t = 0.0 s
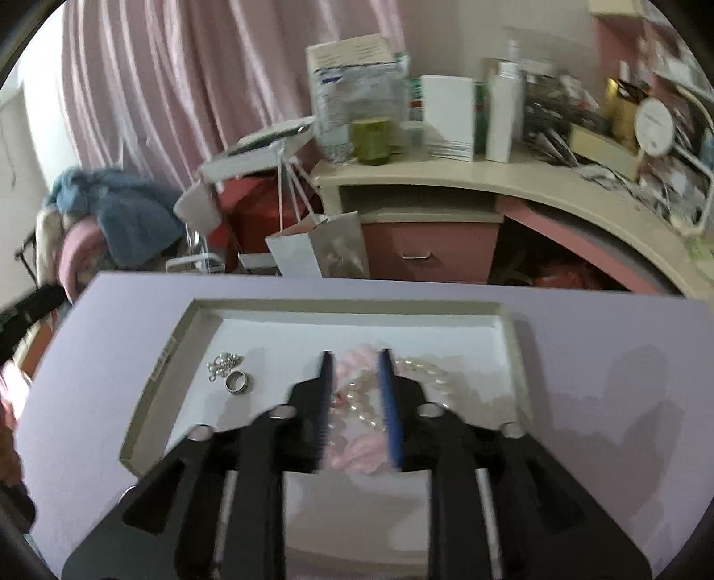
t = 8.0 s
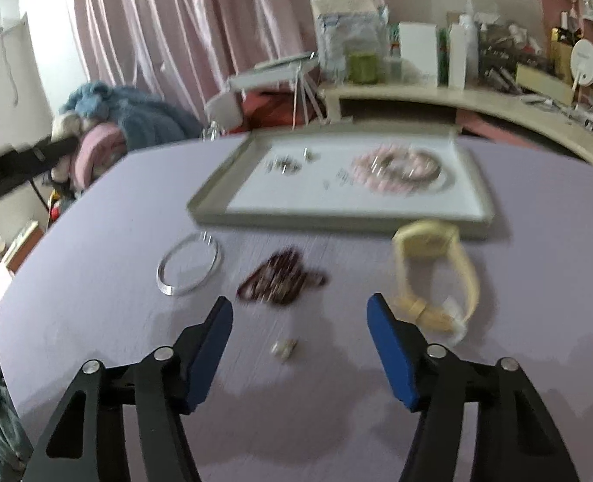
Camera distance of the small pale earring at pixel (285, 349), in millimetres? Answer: Approximately 164 mm
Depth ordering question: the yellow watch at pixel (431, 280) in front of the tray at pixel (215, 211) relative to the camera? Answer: Yes
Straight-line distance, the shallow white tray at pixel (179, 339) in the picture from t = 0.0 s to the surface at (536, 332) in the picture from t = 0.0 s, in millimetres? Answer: Approximately 328 mm
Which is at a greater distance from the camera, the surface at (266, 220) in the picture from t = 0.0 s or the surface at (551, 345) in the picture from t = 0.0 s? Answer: The surface at (266, 220) in the picture from t = 0.0 s
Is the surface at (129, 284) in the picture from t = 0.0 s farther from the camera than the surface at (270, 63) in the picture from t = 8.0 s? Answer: No
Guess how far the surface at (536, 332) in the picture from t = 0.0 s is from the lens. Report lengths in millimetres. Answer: Approximately 198 mm
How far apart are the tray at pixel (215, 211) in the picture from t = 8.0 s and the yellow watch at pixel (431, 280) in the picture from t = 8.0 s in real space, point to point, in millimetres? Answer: Approximately 203 mm
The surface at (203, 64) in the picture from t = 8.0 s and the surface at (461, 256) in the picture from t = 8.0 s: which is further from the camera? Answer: The surface at (203, 64) in the picture from t = 8.0 s
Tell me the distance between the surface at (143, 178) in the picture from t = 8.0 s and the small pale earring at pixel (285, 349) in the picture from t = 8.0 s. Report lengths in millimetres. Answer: Approximately 434 mm
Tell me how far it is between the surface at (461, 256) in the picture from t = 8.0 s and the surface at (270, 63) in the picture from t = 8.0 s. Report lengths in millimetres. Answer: Approximately 896 mm
